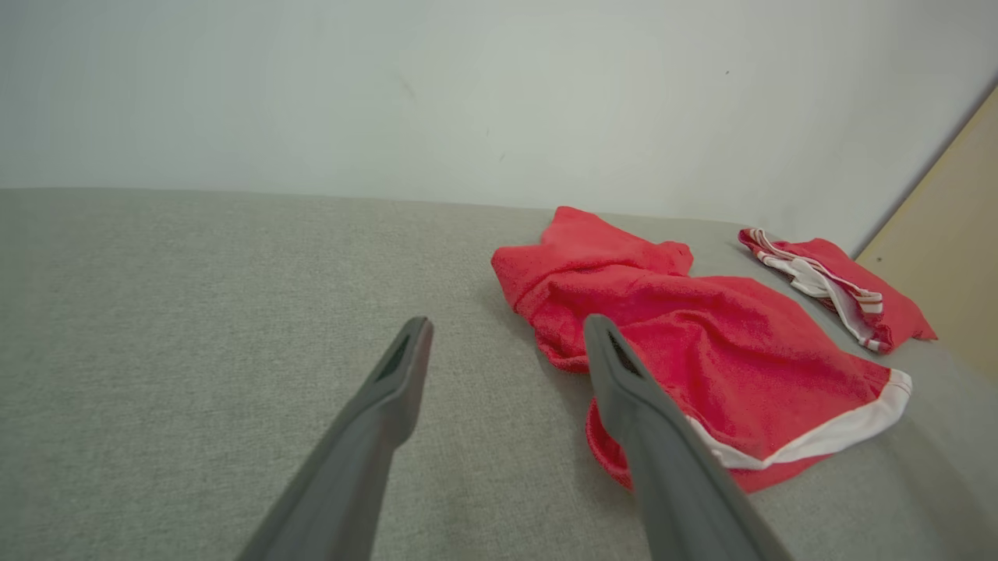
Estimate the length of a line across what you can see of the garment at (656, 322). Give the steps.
Real size: about 23.6 cm
Edge pixels: (537, 244), (847, 446)
Size in pixels = sqrt((847 - 537)^2 + (446 - 244)^2) = 370 px
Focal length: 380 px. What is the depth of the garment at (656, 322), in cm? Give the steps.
Distance = focal length * real size / size in pixels = 380 * 23.6 / 370 = 24.2 cm
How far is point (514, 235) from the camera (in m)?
0.356
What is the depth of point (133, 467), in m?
0.142
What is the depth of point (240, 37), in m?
0.423
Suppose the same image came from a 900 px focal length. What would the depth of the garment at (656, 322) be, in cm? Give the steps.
Distance = focal length * real size / size in pixels = 900 * 23.6 / 370 = 57.4 cm
